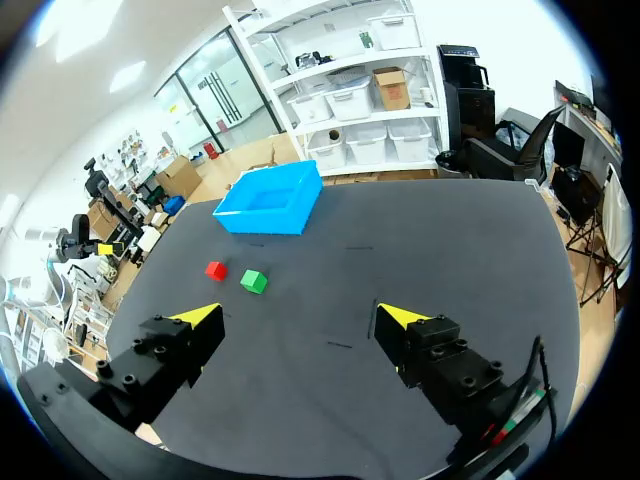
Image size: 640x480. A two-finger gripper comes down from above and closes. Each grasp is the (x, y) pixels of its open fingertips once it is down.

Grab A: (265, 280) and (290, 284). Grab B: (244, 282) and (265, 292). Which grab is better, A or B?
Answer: B

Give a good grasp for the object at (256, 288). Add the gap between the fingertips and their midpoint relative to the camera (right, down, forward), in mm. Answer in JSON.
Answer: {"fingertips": [[251, 299], [265, 270]], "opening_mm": 60, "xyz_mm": [-88, 90, 359]}

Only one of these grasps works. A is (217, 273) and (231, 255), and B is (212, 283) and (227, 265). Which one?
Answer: B

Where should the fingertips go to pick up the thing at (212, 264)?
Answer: [[210, 283], [227, 262]]

